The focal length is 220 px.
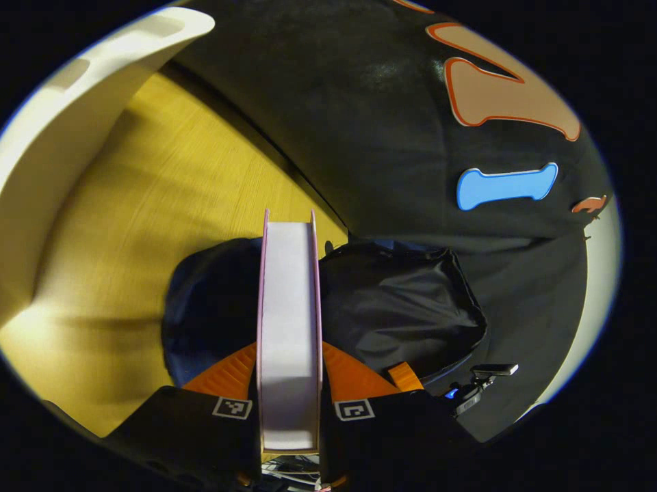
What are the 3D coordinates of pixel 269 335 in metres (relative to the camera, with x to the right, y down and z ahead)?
(-0.028, 0.051, 0.097)

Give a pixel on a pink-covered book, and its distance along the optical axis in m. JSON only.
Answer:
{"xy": [289, 321], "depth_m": 0.103}

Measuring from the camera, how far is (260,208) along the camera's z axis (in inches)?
13.70

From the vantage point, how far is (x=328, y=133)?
296 millimetres

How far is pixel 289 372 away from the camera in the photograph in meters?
0.087

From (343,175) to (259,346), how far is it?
0.381 meters

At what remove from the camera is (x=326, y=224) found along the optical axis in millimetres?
568

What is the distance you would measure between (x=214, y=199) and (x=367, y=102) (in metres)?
0.256

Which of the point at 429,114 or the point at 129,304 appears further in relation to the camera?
the point at 429,114

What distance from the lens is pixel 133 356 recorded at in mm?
123

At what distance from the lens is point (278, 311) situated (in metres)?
0.105

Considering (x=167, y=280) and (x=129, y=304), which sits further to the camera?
(x=167, y=280)

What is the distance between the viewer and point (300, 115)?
0.260 m

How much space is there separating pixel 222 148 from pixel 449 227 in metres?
0.578

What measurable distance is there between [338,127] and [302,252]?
0.255 metres

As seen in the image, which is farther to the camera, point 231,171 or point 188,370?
point 231,171

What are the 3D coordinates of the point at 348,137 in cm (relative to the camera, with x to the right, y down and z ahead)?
(3.6, -18.9, 29.9)

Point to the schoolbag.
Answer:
(397, 307)

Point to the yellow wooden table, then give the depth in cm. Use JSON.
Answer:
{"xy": [130, 225], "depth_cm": 15.2}

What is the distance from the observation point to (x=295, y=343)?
0.097m
